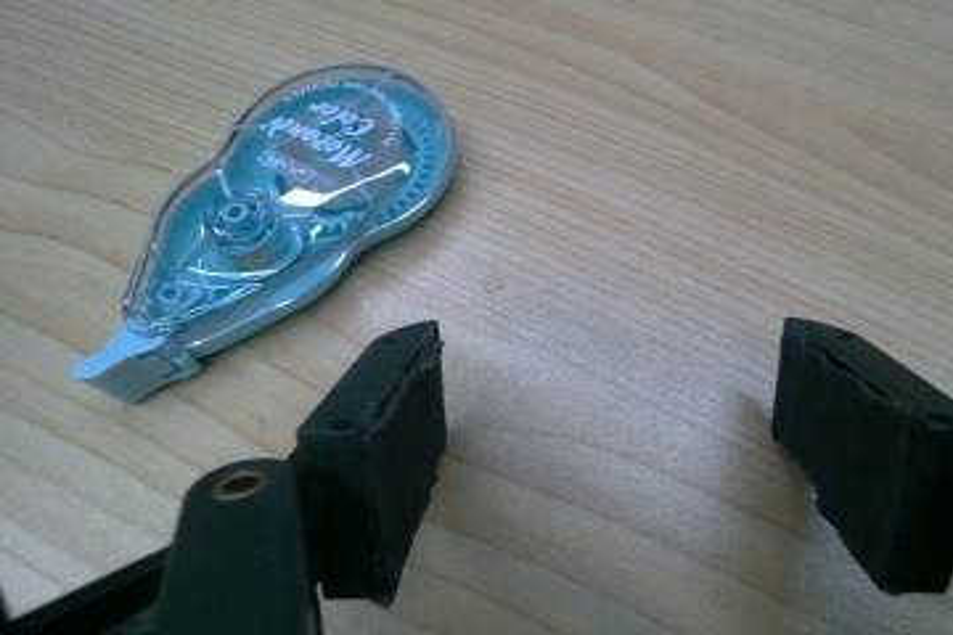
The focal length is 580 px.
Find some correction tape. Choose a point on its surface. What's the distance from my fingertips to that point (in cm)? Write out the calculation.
Where the fingertips would meet: at (605, 361), depth ≈ 11.2 cm
Correction tape: at (324, 175), depth ≈ 12.6 cm
Forward = object depth − fingertip depth = 12.6 − 11.2 = 1.4 cm
Right of the fingertips ≈ -6.1 cm
Down from the fingertips ≈ -4.0 cm
Straight-line distance = √(forward² + right² + down²) = √(1.4² + (-6.1)² + (-4.0)²) = 7.4 cm
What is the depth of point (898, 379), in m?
0.07
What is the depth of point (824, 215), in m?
0.14
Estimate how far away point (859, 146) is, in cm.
14.6
